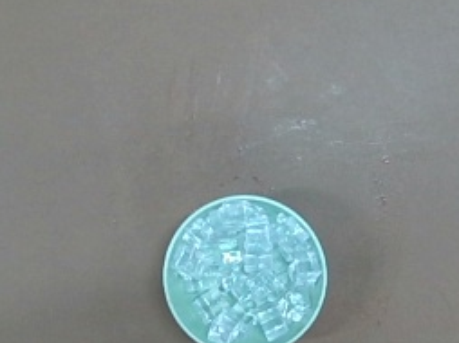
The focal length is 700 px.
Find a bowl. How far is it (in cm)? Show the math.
Position in the image: (174, 298)
Edges: (163, 277), (327, 277)
Span in pixels = 327 - 163 = 164 px
Actual span ≈ 13.5 cm
Distance = focal length * actual span / span in pixels = 700 * 13.5 / 164 = 57.6 cm
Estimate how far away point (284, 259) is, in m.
0.585
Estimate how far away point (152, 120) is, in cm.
61.9
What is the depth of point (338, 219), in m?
0.624
